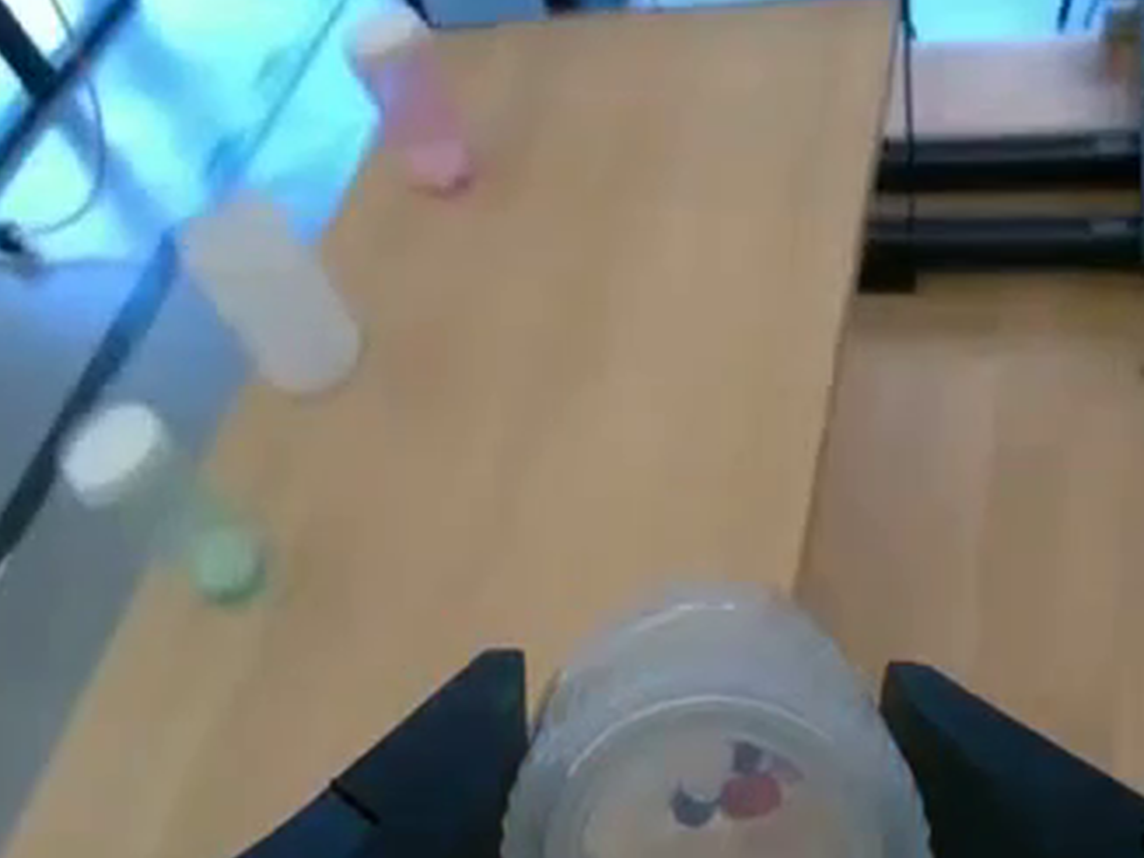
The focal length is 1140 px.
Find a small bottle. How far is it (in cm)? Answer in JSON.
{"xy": [131, 474], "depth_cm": 28.5}
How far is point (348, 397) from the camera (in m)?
0.364
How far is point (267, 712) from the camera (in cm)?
30.4
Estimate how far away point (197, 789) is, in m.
0.296
